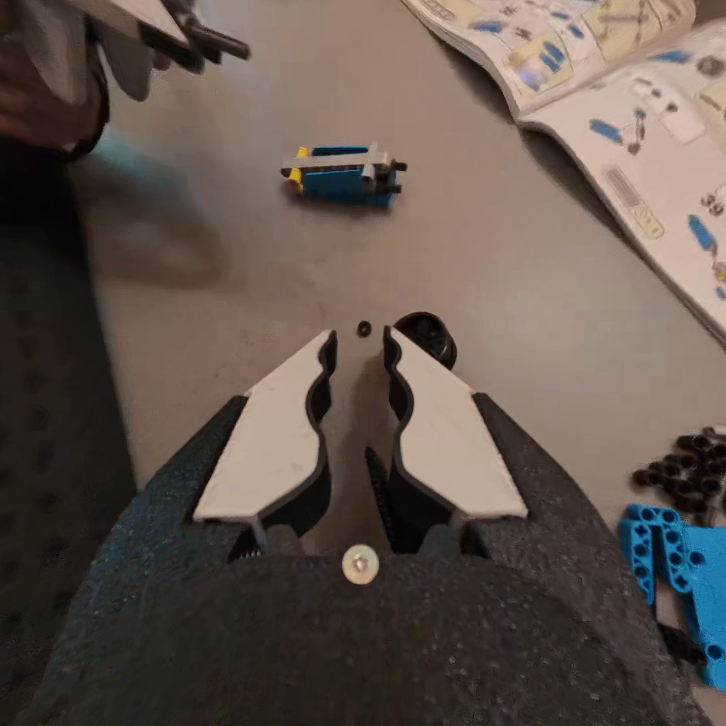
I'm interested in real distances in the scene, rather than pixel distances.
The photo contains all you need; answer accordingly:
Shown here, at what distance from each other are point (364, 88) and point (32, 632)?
0.357 meters

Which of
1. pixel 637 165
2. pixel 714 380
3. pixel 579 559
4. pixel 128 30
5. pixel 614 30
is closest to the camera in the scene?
pixel 579 559

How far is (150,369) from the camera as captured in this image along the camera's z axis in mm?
186

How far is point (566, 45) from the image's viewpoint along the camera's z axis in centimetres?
19.6

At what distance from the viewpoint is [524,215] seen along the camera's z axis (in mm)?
186

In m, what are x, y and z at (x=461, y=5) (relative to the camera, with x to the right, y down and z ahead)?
(0.071, -0.259, 0.228)

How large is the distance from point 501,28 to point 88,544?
37.7 centimetres

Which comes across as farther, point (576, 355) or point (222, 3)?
point (222, 3)

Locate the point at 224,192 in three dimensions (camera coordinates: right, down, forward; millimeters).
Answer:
(-95, -116, 216)

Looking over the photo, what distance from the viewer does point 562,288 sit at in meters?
0.172

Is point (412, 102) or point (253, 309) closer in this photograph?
point (253, 309)

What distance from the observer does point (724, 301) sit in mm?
157

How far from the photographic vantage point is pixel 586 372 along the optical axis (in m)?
0.159

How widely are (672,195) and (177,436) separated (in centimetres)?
30.2

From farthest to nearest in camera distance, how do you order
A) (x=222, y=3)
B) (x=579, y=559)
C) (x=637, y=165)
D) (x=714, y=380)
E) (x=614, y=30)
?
1. (x=222, y=3)
2. (x=614, y=30)
3. (x=637, y=165)
4. (x=714, y=380)
5. (x=579, y=559)

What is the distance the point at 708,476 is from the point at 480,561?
155mm

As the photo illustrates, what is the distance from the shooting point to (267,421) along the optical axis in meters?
0.085

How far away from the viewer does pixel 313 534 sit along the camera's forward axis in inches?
6.03

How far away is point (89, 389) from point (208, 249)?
107mm

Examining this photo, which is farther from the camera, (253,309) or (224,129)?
(224,129)

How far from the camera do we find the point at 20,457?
158 millimetres

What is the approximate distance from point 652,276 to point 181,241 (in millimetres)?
280

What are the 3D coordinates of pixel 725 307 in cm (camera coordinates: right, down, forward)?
(18.0, -2.7, 15.6)
